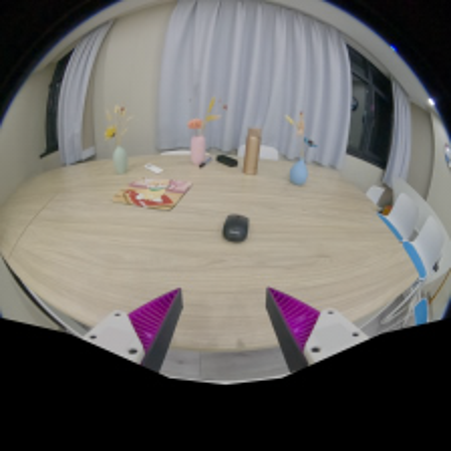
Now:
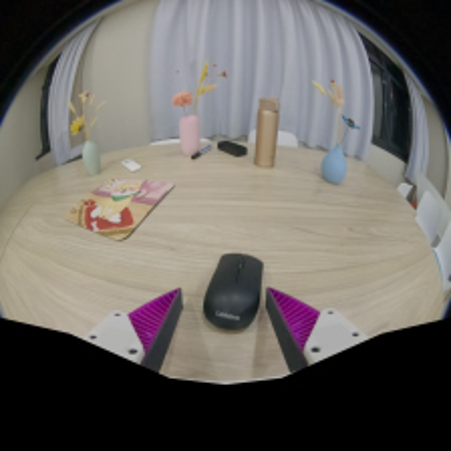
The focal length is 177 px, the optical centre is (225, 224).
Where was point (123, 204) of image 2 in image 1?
[160, 193]
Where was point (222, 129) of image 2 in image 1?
[216, 143]
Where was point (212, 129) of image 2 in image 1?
[208, 143]
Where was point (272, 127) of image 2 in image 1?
[256, 148]
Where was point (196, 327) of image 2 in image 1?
[218, 243]
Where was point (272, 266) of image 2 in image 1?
[253, 222]
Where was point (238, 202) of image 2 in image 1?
[233, 194]
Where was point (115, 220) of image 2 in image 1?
[159, 201]
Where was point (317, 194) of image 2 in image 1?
[283, 191]
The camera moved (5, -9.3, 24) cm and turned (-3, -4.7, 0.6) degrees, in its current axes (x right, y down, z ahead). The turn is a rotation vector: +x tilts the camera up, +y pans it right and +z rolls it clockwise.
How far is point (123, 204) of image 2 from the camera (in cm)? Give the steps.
In image 1: (160, 193)
Lens distortion: too large to triangulate
Depth: about 34.7 cm
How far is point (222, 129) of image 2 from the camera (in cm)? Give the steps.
In image 1: (216, 143)
Lens distortion: too large to triangulate
Depth: about 106.6 cm
